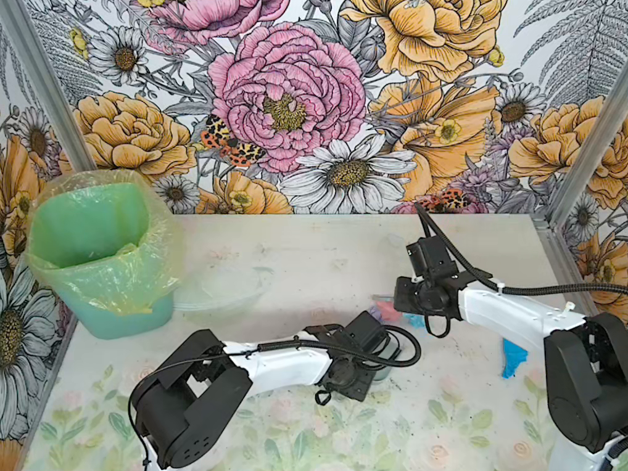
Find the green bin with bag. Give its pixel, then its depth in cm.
(109, 242), 100.0 cm
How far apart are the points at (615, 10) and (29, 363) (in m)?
1.313
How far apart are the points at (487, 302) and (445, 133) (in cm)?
56.5
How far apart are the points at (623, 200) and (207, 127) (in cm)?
93.1
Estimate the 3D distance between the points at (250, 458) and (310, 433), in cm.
11.7
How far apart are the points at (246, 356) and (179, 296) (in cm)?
56.7
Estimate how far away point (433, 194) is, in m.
1.226
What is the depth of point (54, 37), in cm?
89.8
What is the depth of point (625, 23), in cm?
90.2
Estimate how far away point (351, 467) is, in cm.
84.0
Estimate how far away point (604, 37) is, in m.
0.924
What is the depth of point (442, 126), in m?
1.070
